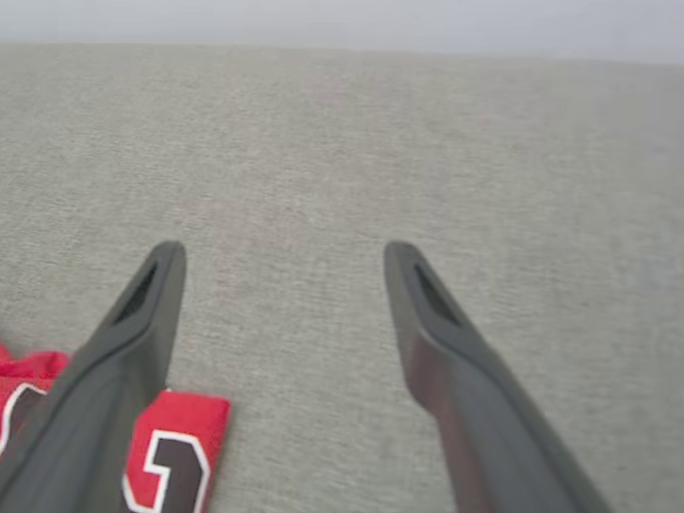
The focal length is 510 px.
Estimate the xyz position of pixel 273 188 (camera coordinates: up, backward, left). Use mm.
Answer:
(40, -290, 39)

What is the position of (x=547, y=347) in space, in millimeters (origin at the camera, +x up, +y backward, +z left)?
(-38, -229, -87)

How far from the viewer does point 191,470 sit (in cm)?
18.5

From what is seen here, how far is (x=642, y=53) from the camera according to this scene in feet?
1.705

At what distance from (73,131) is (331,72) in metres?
0.193

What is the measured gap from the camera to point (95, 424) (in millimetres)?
65

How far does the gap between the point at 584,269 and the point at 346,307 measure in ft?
0.377

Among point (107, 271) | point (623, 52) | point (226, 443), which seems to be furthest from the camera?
point (623, 52)

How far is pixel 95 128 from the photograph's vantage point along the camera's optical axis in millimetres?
331

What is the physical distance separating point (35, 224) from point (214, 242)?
0.362ft

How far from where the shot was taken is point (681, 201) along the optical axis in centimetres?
28.3

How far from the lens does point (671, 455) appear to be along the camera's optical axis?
204 millimetres

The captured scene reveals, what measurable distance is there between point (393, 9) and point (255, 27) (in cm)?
15.5

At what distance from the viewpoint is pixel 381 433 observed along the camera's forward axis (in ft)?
0.678

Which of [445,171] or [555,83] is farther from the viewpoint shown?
[555,83]

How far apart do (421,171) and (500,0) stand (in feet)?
1.008

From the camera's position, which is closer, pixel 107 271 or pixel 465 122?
pixel 107 271

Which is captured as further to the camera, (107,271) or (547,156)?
(547,156)

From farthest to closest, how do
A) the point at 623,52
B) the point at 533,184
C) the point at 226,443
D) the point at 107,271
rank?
1. the point at 623,52
2. the point at 533,184
3. the point at 107,271
4. the point at 226,443

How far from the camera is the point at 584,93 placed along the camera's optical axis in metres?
0.351

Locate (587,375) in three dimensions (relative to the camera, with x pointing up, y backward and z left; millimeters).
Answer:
(-48, -223, -100)

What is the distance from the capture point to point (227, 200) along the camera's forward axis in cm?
28.3

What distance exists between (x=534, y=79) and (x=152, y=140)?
26.8 cm
